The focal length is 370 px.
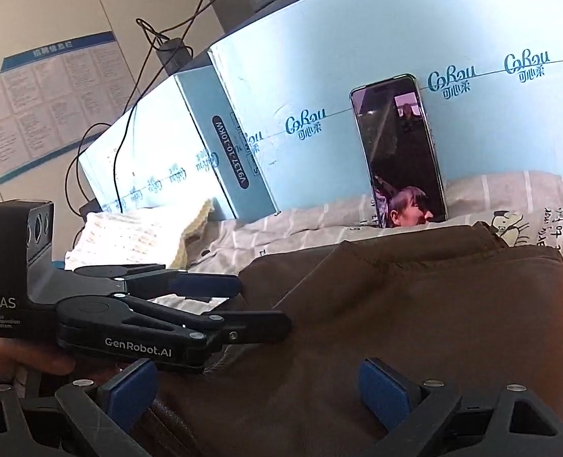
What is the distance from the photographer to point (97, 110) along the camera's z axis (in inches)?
90.80

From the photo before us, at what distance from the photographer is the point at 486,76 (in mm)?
333

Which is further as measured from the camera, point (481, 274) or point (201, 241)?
point (201, 241)

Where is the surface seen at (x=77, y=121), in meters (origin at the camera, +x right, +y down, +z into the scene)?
(-1.323, -0.742, 2.183)

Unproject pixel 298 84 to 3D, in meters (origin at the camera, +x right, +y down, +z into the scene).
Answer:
(0.022, -0.169, 0.424)

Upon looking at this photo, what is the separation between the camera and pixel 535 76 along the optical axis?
30.8cm

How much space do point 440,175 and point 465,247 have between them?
222 mm

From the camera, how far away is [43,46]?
198.6 centimetres

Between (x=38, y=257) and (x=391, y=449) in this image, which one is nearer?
(x=391, y=449)

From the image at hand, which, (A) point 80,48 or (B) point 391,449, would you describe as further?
(A) point 80,48

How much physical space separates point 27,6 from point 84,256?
252.8 cm

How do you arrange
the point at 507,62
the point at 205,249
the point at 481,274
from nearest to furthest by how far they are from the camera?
the point at 481,274
the point at 507,62
the point at 205,249

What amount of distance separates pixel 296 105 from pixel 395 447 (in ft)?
1.378

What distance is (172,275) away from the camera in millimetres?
292

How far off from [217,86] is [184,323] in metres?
0.459

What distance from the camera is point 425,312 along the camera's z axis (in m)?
0.171

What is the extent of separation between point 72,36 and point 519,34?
278.8 centimetres

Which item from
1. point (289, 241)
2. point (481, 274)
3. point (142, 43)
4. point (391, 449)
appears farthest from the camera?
point (142, 43)

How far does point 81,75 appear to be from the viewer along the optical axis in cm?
221.2

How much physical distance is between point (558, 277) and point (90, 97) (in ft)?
8.925

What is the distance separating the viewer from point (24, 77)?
6.187 feet

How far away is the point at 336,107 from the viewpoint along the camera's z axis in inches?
16.45

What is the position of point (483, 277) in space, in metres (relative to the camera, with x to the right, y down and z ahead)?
(0.102, 0.022, 0.172)
